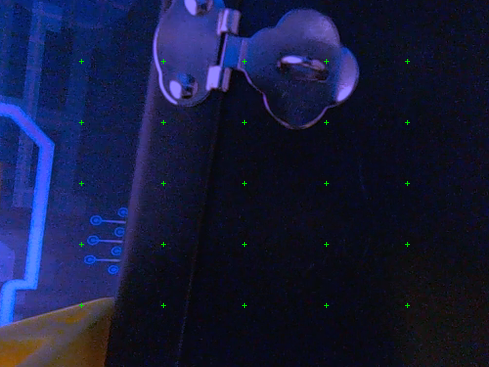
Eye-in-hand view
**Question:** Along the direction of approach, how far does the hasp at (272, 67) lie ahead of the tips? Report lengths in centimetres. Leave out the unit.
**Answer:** 0.7

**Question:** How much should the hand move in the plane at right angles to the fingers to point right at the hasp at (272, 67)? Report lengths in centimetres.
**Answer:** left by 0.7, up by 5.8

